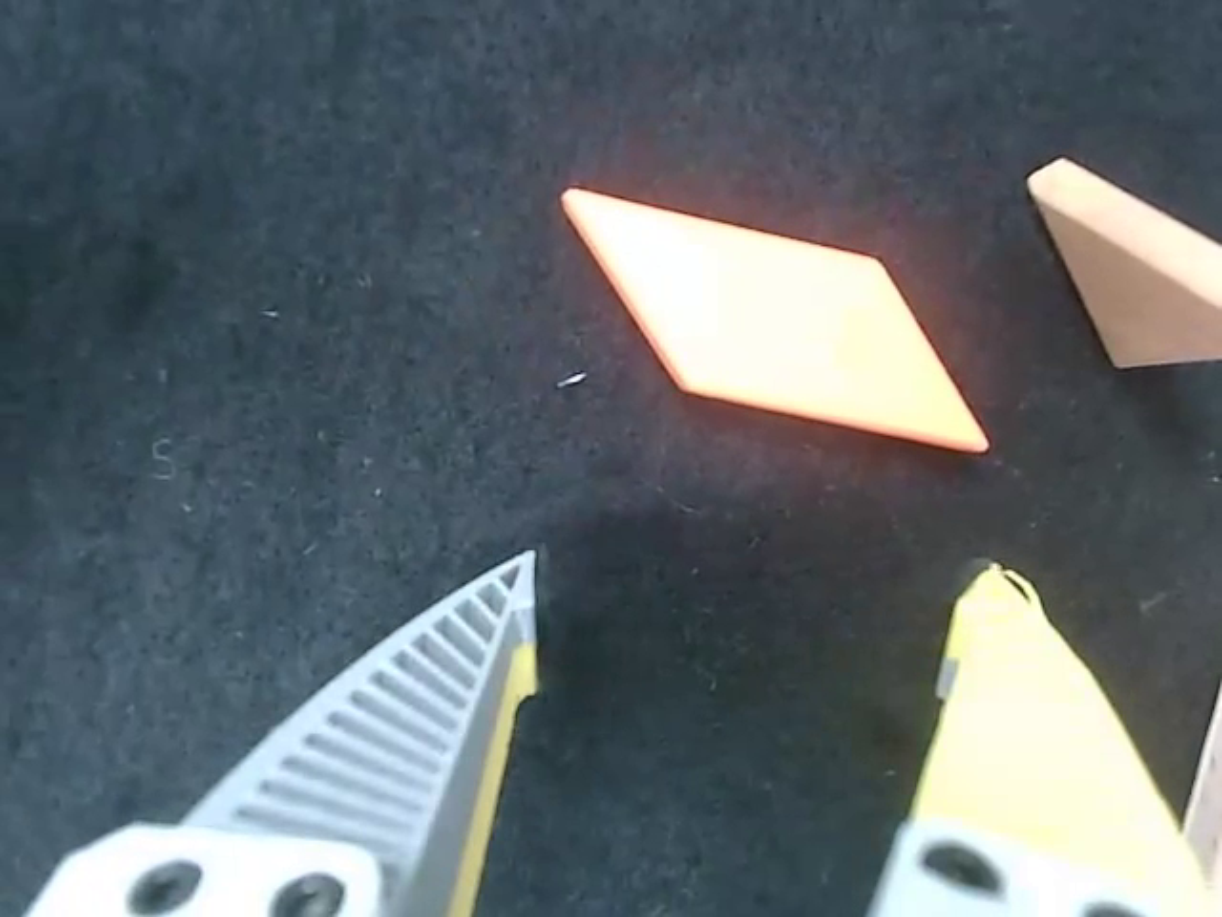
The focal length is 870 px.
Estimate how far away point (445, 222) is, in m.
0.135
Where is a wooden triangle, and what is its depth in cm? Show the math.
Position in the image: (1146, 289)
Edges: (1106, 180), (1194, 362)
Size in the image = sqrt((1194 - 1106)**2 + (362 - 180)**2) = 202 px
Physical size ~ 3.0 cm
Depth = focal length * physical size / size in the image = 870 * 3.0 / 202 = 12.9 cm
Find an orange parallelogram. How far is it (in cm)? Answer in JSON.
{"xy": [772, 321], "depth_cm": 13.4}
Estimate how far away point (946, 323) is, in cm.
14.0
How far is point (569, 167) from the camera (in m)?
0.136
